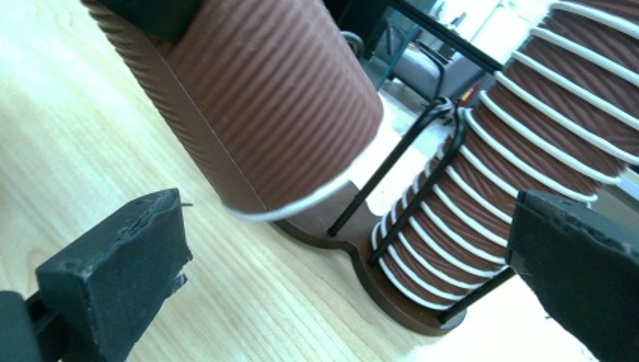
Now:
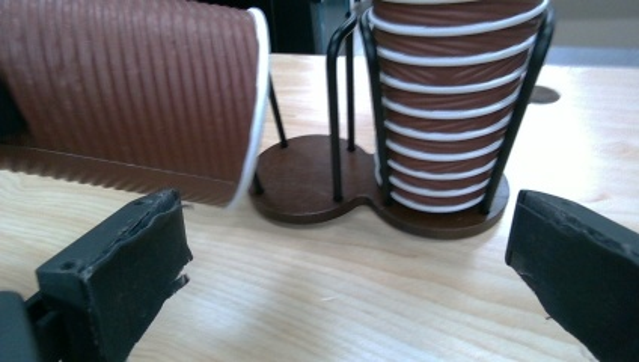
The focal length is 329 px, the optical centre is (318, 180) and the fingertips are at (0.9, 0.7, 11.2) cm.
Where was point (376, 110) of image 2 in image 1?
[422, 189]
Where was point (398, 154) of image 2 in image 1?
[414, 231]
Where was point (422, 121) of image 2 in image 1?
[454, 219]
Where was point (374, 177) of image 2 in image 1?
[370, 235]
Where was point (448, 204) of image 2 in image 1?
[421, 295]
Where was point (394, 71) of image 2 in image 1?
[462, 169]
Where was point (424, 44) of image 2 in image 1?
[503, 166]
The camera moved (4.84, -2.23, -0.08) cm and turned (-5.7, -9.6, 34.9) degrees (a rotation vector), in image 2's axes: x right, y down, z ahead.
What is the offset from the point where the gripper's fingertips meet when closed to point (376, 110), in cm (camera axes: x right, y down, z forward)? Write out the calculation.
In image 1: (422, 189)
Lens distortion: small
Without the rotation = (422, 189) rotated by (5.7, 9.6, -34.9) degrees = (460, 74)
Disparity in x = 460 − 376 = 84 px
Pixels from centre = 460 − 318 = 142 px
Depth = (focal length × move right − pixels from centre × move ahead) ÷ disparity = (329 × 4.84 − 142 × (-0.08)) ÷ 84 = (1592.36 − (-11.36)) ÷ 84 = 1603.72 ÷ 84 = 19.1 cm
Right of the camera = (x − centre x) × depth ÷ focal length = (376 − 318) × 19.1 ÷ 329 = 3.4 cm
Down from the camera = (y − centre y) × depth ÷ focal length = (110 − 180) × 19.1 ÷ 329 = -4.1 cm
Offset = (right, down, depth) − fingertips = (3.4, -4.1, 19.1) − (0.9, 0.7, 11.2) = (2.5, -4.8, 7.9) cm
Between the fingers? no
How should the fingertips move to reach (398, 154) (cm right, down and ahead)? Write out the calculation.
In image 1: (414, 231)
Lens distortion: small
Without the rotation = (414, 231) rotated by (5.7, 9.6, -34.9) degrees = (477, 117)
Disparity in x = 477 − 398 = 79 px
Pixels from centre = 477 − 318 = 159 px
Depth = (focal length × move right − pixels from centre × move ahead) ÷ disparity = (329 × 4.84 − 159 × (-0.08)) ÷ 79 = (1592.36 − (-12.72)) ÷ 79 = 1605.08 ÷ 79 = 20.3 cm
Right of the camera = (x − centre x) × depth ÷ focal length = (398 − 318) × 20.3 ÷ 329 = 4.9 cm
Down from the camera = (y − centre y) × depth ÷ focal length = (154 − 180) × 20.3 ÷ 329 = -1.6 cm
Offset = (right, down, depth) − fingertips = (4.9, -1.6, 20.3) − (0.9, 0.7, 11.2) = (4.0, -2.3, 9.1) cm
Between the fingers? no
